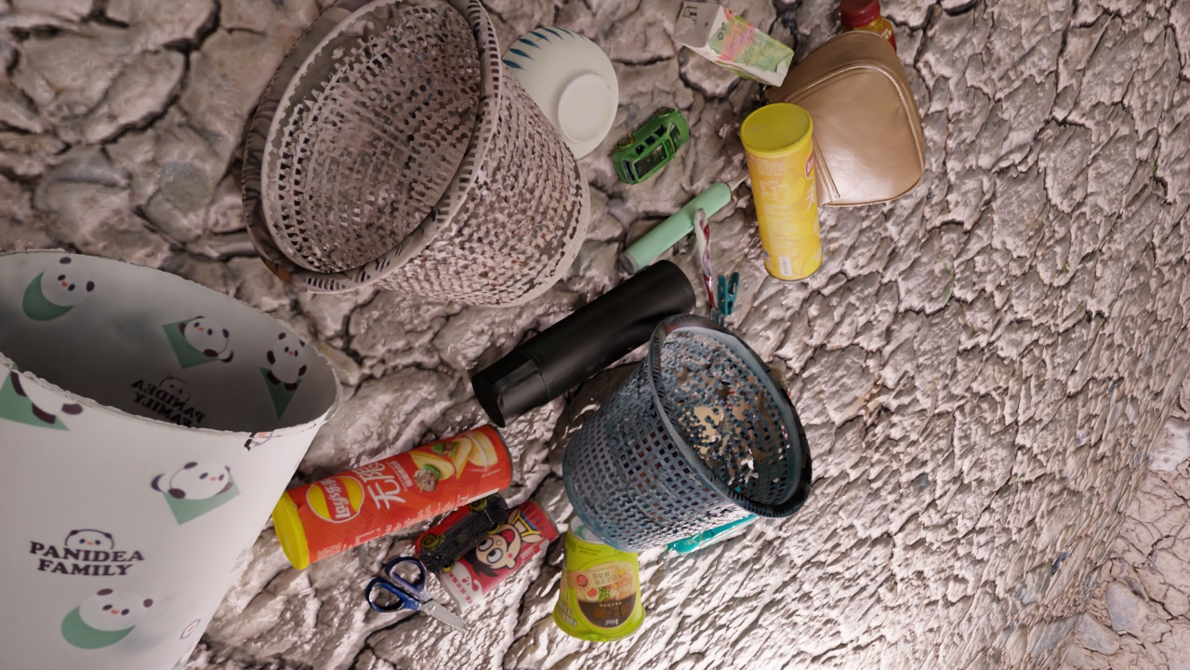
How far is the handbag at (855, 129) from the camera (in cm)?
93.7
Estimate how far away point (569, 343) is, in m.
0.824
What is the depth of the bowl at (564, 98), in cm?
74.3
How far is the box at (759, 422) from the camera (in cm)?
109.9
